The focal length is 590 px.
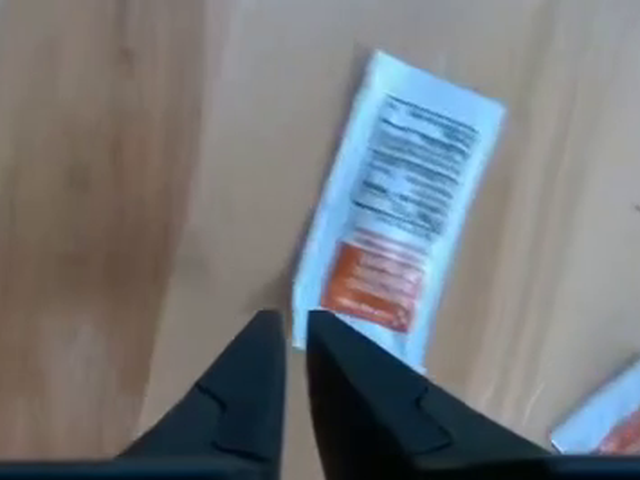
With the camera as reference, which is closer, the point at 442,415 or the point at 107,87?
the point at 442,415

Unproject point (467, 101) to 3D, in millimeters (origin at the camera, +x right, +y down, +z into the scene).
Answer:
(33, -31, 136)

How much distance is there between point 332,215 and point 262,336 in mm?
46

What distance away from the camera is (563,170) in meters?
0.145

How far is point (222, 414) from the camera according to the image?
6.6 cm

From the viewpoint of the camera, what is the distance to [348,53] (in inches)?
5.04

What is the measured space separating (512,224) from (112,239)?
0.092 metres

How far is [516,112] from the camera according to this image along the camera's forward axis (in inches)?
5.51

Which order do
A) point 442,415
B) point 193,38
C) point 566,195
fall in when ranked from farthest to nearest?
point 566,195, point 193,38, point 442,415

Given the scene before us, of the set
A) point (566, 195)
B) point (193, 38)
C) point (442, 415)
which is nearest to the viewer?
point (442, 415)

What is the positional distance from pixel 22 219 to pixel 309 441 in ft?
0.264

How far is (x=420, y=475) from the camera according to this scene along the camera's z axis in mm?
56

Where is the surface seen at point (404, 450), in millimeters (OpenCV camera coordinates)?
(8, 21, 61)

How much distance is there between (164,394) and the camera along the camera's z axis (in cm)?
12.9

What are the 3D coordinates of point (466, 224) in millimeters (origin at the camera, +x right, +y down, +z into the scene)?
(33, -4, 140)

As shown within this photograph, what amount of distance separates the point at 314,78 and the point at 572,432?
0.109 m

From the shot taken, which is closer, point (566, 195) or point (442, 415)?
point (442, 415)

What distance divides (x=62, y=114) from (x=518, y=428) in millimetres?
131

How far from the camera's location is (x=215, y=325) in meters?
0.129

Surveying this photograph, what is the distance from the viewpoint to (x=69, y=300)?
120 millimetres

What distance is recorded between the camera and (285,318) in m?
0.131

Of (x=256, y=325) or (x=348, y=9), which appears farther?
(x=348, y=9)

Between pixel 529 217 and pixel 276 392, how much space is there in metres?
0.092
